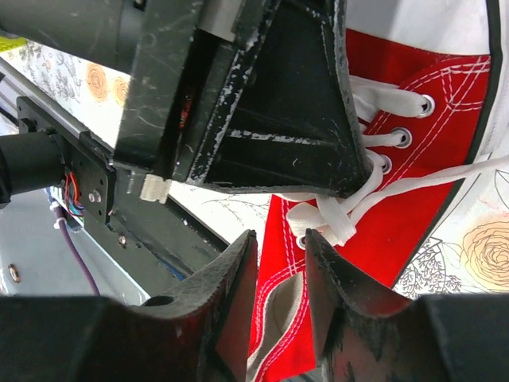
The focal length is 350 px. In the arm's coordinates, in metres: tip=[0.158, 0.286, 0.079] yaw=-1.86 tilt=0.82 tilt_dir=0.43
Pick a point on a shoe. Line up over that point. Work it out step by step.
Shoe: pixel (437, 55)
Where the gripper would land: (293, 229)
Gap right in the image: about 0.048 m
Gap up in the image: about 0.073 m
Image right, in the arm's axes = (cos(yaw), sin(yaw)) = (cos(-1.86), sin(-1.86)) = (-0.285, -0.958)
Image up, in the arm's axes = (-sin(yaw), cos(yaw)) = (0.958, -0.285)
Move = gap right * image right + gap up * image up = 0.048 * (-0.285, -0.958) + 0.073 * (0.958, -0.285) = (0.056, -0.067) m
New position = tip + move = (0.158, 0.286) + (0.056, -0.067) = (0.214, 0.219) m
Distance to move = sqrt(0.056^2 + (-0.067)^2) = 0.087 m
Lined up already (within 0.02 m)? 0.087 >= 0.02, so no
